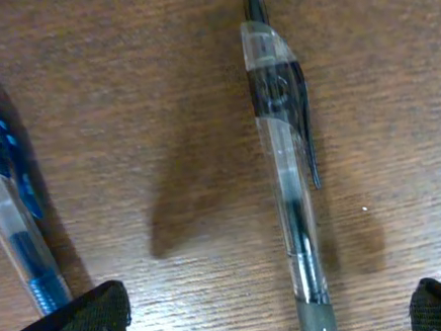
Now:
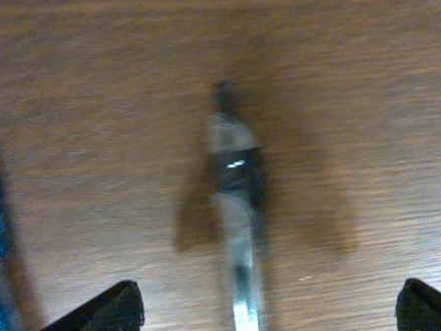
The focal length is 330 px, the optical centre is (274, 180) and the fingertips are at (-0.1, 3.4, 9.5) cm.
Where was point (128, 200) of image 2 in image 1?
[163, 141]
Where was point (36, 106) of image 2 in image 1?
[49, 45]
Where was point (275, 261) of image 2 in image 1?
[330, 192]
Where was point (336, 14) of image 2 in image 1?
out of view
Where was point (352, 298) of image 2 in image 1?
[416, 226]
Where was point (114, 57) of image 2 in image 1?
out of view
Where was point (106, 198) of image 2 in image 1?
[139, 141]
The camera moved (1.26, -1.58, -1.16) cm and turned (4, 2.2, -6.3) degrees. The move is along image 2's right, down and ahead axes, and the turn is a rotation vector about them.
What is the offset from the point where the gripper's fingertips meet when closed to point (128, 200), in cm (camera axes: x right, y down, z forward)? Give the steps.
Same point in image 1: (163, 141)
Lens distortion: small
Without the rotation = (163, 141) rotated by (-4, -2.2, 6.3) degrees = (153, 151)
Shift in y = 151 - 200 = -49 px
Pixels from centre = 151 - 180 = -29 px
Depth = (focal length * move down - pixels from centre * move ahead) / shift = (330 * (-1.58) - (-29) * (-1.16)) / (-49) = (-521.4 - 33.64) / (-49) = -555.04 / (-49) = 11.3 cm
Right of the camera = (x - centre x) * depth / focal length = (128 - 274) * 11.3 / 330 = -5.0 cm
Down from the camera = (y - centre y) * depth / focal length = (200 - 180) * 11.3 / 330 = 0.7 cm
Offset = (right, down, depth) - fingertips = (-5.0, 0.7, 11.3) - (-0.1, 3.4, 9.5) = (-4.9, -2.7, 1.8) cm
Would the fingertips close on that exact spot? no
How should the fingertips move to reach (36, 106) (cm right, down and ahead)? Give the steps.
Same point in image 1: (49, 45)
Lens distortion: small
Without the rotation = (49, 45) rotated by (-4, -2.2, 6.3) degrees = (52, 44)
Shift in y = 44 - 106 = -62 px
Pixels from centre = 44 - 180 = -136 px
Depth = (focal length * move down - pixels from centre * move ahead) / shift = (330 * (-1.58) - (-136) * (-1.16)) / (-62) = (-521.4 - 157.76) / (-62) = -679.16 / (-62) = 11.0 cm
Right of the camera = (x - centre x) * depth / focal length = (36 - 274) * 11.0 / 330 = -7.9 cm
Down from the camera = (y - centre y) * depth / focal length = (106 - 180) * 11.0 / 330 = -2.5 cm
Offset = (right, down, depth) - fingertips = (-7.9, -2.5, 11.0) - (-0.1, 3.4, 9.5) = (-7.8, -5.9, 1.5) cm
Would the fingertips close on that exact spot? no
